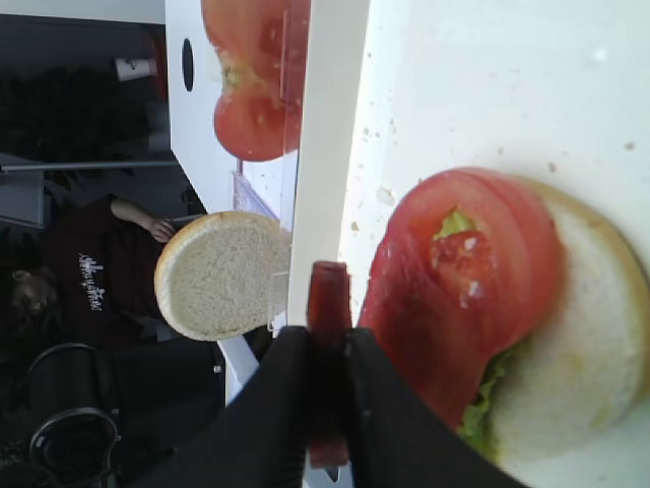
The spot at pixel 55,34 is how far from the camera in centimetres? about 296.7 centimeters
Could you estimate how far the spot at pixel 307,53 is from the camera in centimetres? about 22.1 centimeters
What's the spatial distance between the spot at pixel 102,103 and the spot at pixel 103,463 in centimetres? about 315.9 centimeters
